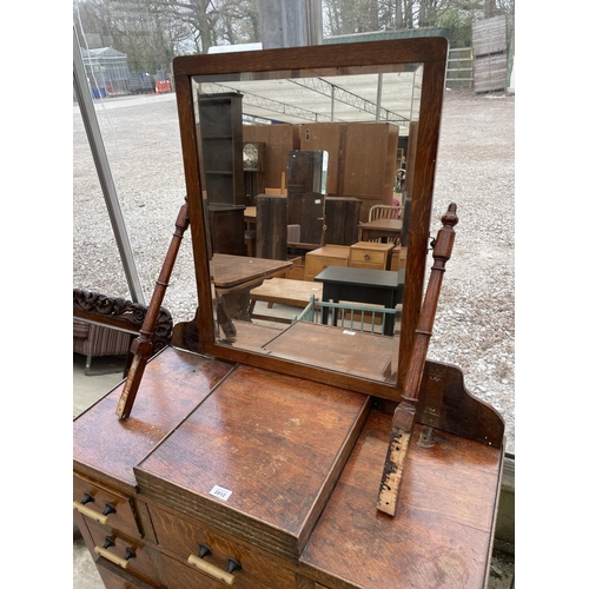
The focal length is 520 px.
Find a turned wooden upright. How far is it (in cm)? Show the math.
Position in the image: (415, 368)
Endpoints: (384, 511), (452, 203)
Size in the image = sqrt((452 - 384)**2 + (511 - 203)**2) = 315 px
True size ~ 59.1 cm
Distance from the camera = focal length * true size / size in the image = 520 * 59.1 / 315 = 97.6 cm
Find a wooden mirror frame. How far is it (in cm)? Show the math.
Position in the image: (421, 182)
Endpoints: (304, 372), (336, 47)
Size in the image = sqrt((336 - 304)**2 + (372 - 47)**2) = 327 px
True size ~ 64.4 cm
Distance from the camera = focal length * true size / size in the image = 520 * 64.4 / 327 = 102.4 cm
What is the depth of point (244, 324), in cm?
133.6
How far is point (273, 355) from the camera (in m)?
1.282
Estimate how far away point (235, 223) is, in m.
1.249
